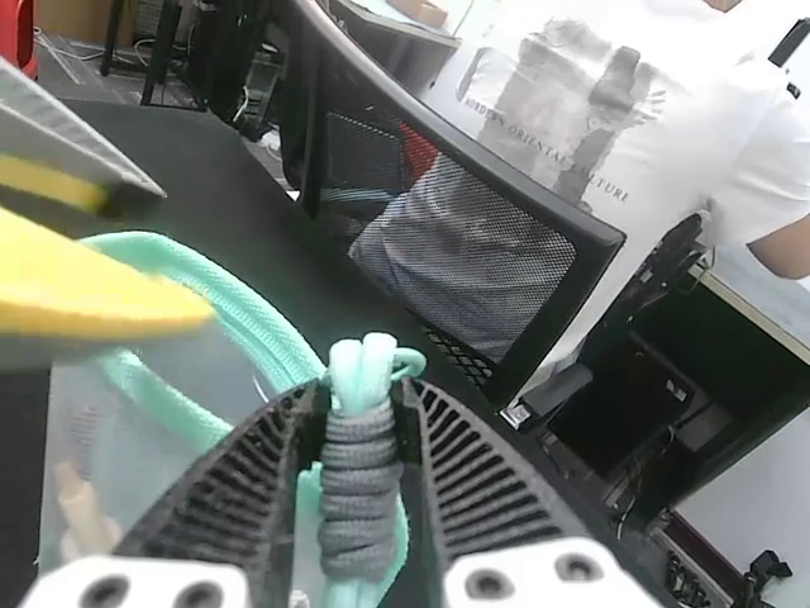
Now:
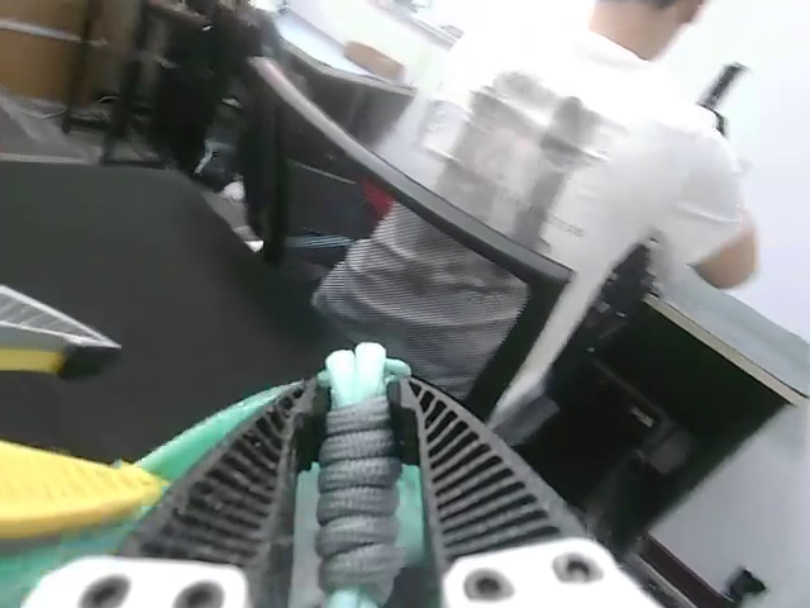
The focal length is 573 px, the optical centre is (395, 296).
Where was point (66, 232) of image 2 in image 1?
hidden
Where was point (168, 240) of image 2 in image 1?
[205, 184]
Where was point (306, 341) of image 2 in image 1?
[341, 294]
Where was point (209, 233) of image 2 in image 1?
[246, 179]
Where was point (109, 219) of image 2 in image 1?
[145, 160]
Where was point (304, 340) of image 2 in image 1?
[339, 293]
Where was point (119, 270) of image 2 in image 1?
[154, 212]
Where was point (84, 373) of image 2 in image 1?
moved
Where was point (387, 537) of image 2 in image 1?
moved
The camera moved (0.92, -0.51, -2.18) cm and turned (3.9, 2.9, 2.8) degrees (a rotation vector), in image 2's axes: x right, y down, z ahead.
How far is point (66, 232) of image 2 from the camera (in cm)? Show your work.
Match in image 1: hidden, so can't triangulate
Depth by eye ≈ 56.0 cm
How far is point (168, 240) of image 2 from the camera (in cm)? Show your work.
Match in image 1: (205, 184)
Lens distortion: small
Corrected for the turn = (205, 184) rotated by (-3.9, -2.9, -2.8) degrees = (170, 232)
Parallax in y = 232 - 240 = -8 px, too small to triangulate
Depth by eye ≈ 62.1 cm
